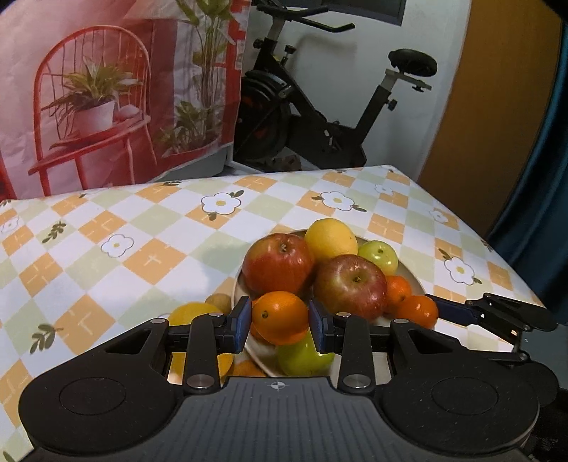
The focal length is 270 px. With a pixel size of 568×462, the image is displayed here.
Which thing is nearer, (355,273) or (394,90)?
(355,273)

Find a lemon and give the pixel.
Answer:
(188, 312)

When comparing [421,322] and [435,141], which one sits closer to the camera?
[421,322]

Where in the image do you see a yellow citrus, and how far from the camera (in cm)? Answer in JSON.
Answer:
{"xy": [330, 238], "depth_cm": 25.0}

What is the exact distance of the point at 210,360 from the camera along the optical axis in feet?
0.24

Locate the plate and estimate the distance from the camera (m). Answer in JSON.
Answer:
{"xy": [237, 284], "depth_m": 0.230}

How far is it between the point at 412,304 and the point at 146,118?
0.91 meters

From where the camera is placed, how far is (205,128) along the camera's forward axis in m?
1.03

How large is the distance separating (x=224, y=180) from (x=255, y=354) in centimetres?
30.5

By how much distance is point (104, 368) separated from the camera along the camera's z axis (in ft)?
0.19

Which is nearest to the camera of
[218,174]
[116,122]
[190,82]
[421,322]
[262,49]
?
[421,322]

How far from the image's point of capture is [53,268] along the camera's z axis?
22.8 cm

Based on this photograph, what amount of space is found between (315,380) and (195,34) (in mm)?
1065

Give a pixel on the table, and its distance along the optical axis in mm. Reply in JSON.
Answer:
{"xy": [107, 270], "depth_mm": 245}

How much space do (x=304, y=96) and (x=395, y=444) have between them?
1.25m

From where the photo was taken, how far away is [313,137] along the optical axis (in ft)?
3.85

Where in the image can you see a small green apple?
[378, 255]

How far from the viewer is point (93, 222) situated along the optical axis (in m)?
0.30

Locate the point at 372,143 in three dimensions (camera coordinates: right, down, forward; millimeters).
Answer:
(497, -511, 1281)

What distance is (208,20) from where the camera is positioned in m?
0.71

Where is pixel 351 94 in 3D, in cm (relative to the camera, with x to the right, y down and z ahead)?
(37.5, -74.8, 118.5)

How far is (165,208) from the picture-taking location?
339 millimetres
